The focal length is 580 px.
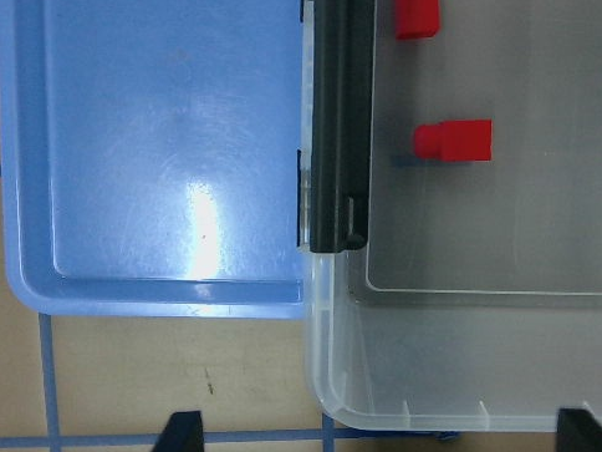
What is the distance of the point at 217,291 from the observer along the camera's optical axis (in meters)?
0.482

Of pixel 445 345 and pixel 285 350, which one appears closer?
pixel 445 345

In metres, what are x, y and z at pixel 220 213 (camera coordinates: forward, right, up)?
(0.482, -0.066, 0.010)

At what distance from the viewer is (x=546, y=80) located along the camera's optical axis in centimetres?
45.3

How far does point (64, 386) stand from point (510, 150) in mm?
427

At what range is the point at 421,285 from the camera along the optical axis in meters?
0.484

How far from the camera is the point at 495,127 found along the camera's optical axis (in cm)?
46.1

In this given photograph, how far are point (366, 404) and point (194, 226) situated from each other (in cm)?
22.2

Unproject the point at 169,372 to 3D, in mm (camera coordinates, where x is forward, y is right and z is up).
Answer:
(506, -112, -125)

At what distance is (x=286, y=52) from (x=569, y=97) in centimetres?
23.4

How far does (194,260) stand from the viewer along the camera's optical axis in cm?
48.9

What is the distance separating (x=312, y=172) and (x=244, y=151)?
179 millimetres

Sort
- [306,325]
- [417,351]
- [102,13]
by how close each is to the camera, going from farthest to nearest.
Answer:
1. [102,13]
2. [417,351]
3. [306,325]

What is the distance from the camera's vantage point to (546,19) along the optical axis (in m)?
0.446

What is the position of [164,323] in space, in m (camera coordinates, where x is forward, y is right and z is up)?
(0.499, -0.115, -0.082)

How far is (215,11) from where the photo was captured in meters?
0.458

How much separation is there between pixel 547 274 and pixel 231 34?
0.329 m

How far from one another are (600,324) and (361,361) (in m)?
0.216

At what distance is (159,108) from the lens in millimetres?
471

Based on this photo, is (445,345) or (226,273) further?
(226,273)

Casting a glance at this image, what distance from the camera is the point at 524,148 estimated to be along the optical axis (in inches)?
18.21

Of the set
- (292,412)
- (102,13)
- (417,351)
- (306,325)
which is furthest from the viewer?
(292,412)

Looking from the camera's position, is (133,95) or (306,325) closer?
(306,325)
